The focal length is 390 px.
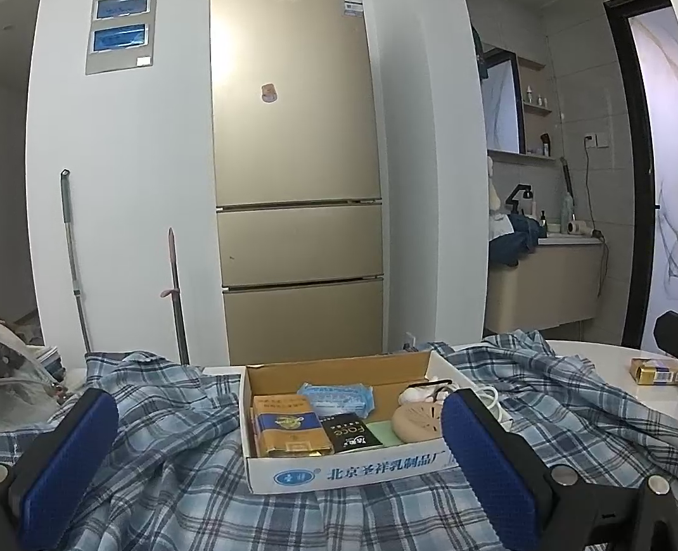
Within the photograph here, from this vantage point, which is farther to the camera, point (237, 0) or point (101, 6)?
point (101, 6)

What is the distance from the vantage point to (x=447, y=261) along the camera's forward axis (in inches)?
56.38

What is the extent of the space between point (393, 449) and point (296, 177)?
3.238ft

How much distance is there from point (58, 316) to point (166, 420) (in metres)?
1.554

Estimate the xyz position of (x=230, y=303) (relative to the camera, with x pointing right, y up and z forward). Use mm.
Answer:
(-333, -85, 1164)

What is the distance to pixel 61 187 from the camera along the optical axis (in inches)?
53.40

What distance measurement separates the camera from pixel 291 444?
283 millimetres

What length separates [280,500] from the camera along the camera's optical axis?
0.270 meters

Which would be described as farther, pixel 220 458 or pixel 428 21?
pixel 428 21

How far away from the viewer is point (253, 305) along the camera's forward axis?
1183 millimetres

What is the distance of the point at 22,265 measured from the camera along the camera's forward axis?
9.125ft

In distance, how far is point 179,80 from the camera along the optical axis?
4.718ft

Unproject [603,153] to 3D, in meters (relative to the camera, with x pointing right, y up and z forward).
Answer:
(1.510, 0.665, 1.737)

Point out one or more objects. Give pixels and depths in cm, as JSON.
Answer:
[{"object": "shallow cardboard box", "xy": [345, 475], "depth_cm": 28.0}, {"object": "blue plaid shirt", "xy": [218, 535], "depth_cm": 22.5}, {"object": "fridge", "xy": [300, 168], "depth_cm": 115.2}]

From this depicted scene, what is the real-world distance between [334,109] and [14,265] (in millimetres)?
3315

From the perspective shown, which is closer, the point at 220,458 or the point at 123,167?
the point at 220,458

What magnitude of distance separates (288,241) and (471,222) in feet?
2.354

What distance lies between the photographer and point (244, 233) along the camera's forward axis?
1142mm
